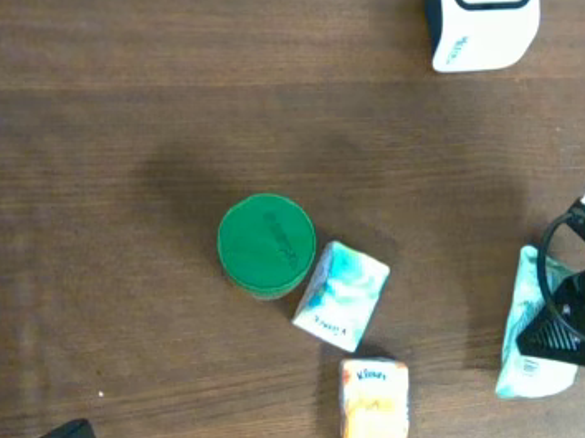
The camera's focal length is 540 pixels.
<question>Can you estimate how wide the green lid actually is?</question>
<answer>roughly 6.6 centimetres</answer>
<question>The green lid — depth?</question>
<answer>roughly 36.3 centimetres</answer>
